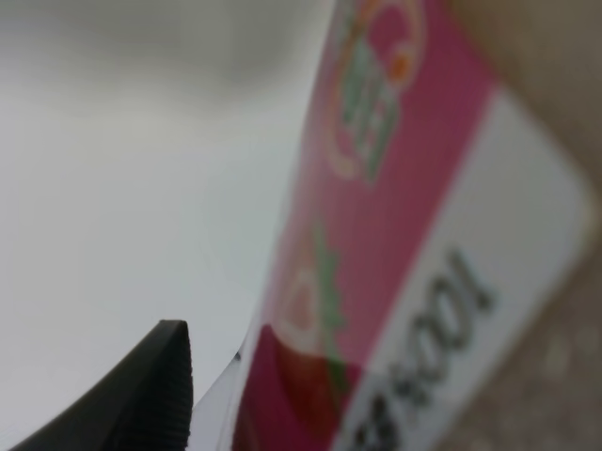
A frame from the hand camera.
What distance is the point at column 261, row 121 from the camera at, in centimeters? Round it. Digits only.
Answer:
23
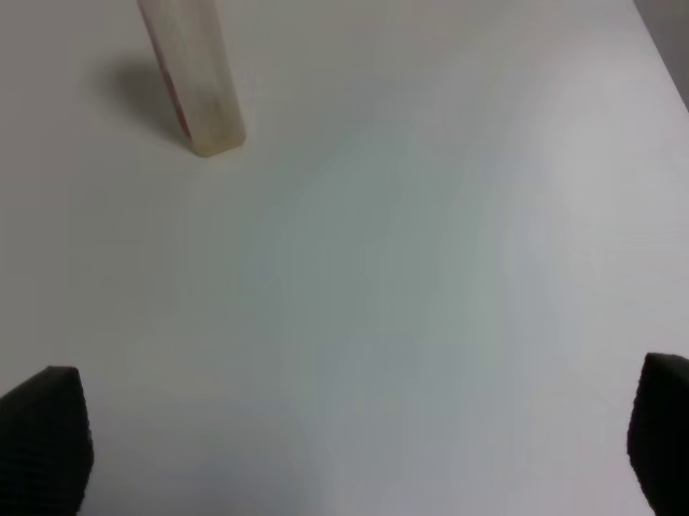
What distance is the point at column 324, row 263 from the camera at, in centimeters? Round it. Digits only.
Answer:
46
